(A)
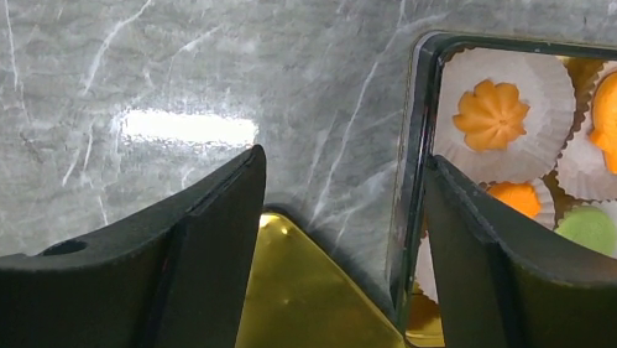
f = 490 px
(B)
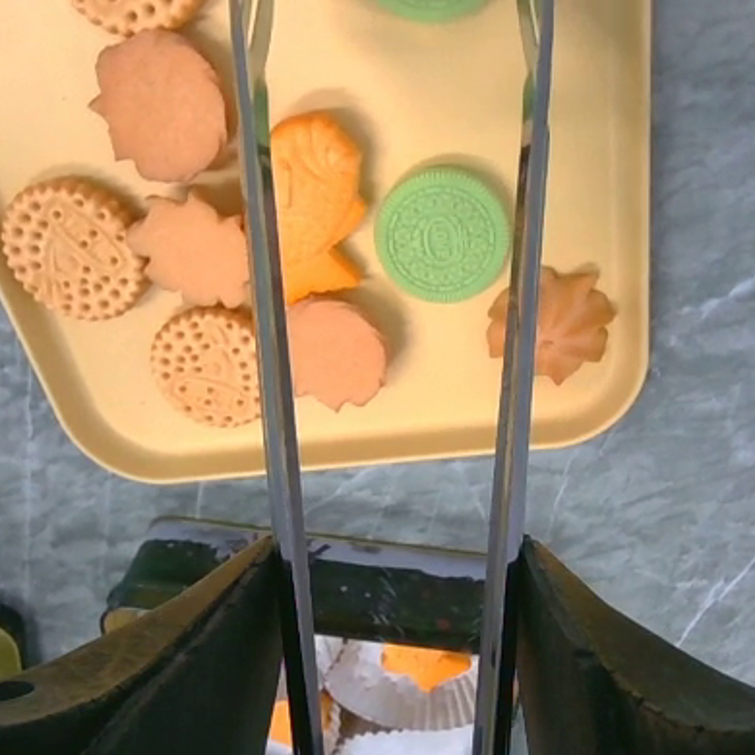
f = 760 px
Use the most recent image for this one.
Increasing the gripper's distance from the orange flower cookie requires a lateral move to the right.
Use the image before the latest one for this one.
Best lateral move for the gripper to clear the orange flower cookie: left.
